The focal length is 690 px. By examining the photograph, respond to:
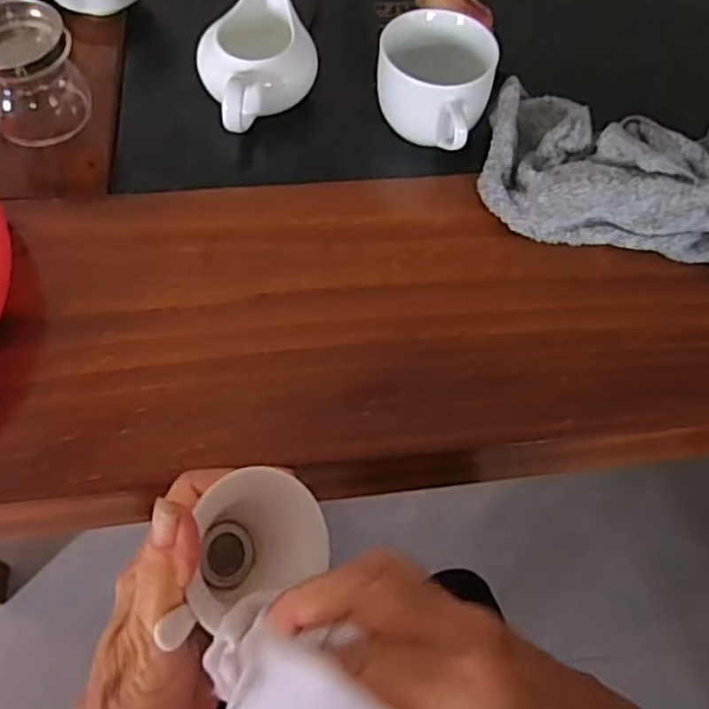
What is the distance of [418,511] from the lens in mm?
1041

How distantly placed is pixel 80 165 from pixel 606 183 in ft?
1.091

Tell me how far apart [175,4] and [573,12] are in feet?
1.083

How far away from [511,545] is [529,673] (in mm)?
791

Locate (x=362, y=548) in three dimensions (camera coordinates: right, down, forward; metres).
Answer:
(0.015, 0.283, 1.068)

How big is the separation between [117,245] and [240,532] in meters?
0.196

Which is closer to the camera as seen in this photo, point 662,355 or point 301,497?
point 301,497

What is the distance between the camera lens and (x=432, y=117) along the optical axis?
0.431m

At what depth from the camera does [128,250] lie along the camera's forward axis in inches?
16.44

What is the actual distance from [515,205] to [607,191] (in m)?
0.055

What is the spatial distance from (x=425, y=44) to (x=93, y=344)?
0.268 m

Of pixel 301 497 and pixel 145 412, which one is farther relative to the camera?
pixel 145 412

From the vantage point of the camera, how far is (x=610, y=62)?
505 mm

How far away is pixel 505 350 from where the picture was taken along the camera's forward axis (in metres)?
0.384

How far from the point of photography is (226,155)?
47.3cm

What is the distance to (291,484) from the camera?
31.6cm

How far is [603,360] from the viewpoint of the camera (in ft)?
1.260

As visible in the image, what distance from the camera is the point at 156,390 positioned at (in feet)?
1.254

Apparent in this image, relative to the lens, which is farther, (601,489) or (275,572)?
(601,489)

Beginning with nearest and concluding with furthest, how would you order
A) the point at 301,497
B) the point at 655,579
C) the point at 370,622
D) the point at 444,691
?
the point at 444,691, the point at 370,622, the point at 301,497, the point at 655,579

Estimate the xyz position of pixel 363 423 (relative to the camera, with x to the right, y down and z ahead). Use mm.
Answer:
(6, 35, 373)

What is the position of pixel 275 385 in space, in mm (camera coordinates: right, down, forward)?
(-42, 15, 383)

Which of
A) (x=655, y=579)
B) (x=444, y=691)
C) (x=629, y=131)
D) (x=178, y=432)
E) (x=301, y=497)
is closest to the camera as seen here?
(x=444, y=691)
